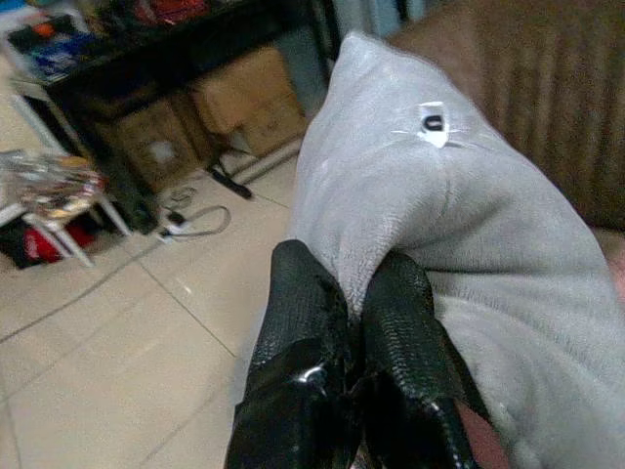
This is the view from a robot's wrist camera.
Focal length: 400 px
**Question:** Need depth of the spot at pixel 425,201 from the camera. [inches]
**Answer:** 3.5 in

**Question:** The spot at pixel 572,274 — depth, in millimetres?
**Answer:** 102 mm

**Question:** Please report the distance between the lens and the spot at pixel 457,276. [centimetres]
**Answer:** 10.1 cm

